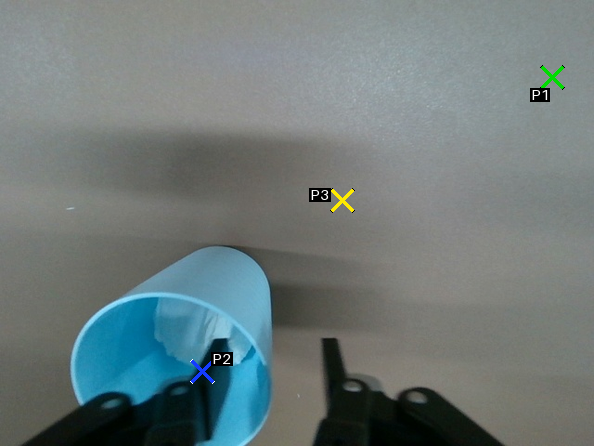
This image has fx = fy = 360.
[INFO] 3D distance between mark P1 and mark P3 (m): 0.120
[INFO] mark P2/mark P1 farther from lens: mark P1
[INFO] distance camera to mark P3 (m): 0.196
